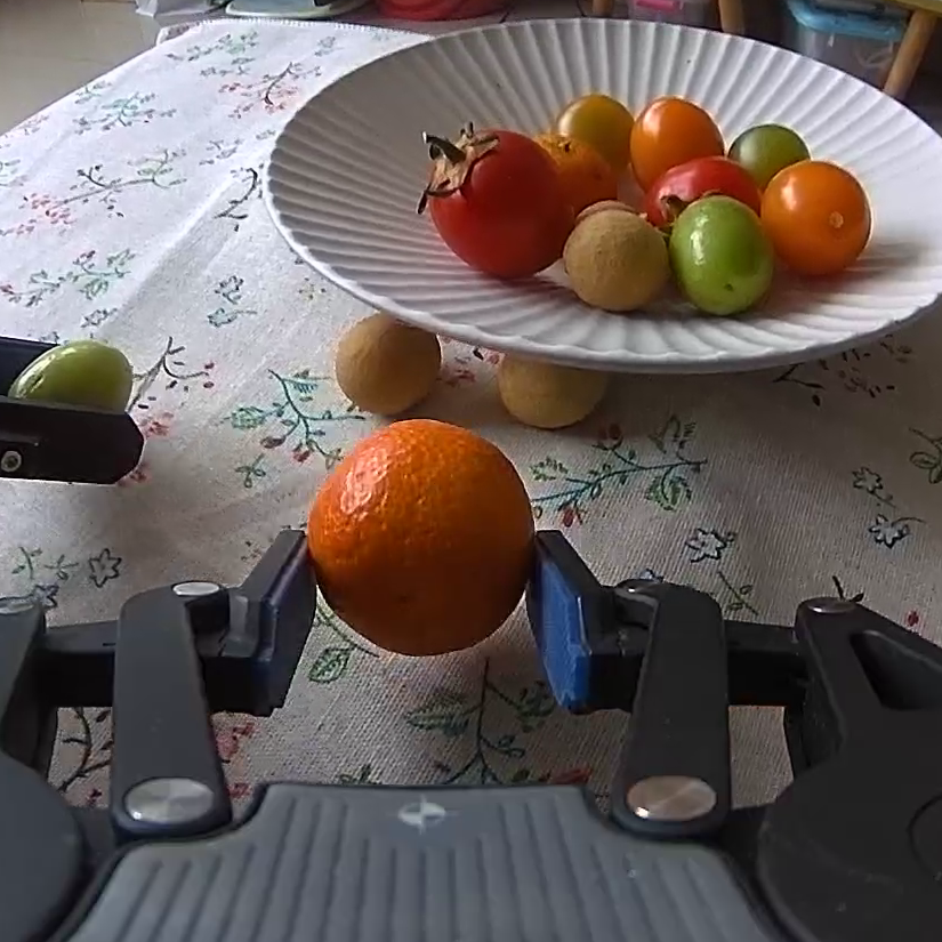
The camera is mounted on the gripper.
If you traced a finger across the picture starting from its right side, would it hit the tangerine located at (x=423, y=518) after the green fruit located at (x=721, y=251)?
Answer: yes
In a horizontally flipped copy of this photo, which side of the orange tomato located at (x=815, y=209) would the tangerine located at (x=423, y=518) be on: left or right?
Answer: right
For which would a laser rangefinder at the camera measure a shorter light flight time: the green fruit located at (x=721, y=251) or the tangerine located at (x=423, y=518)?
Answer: the tangerine
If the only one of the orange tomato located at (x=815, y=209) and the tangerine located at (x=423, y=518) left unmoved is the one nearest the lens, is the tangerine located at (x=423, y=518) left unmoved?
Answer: yes
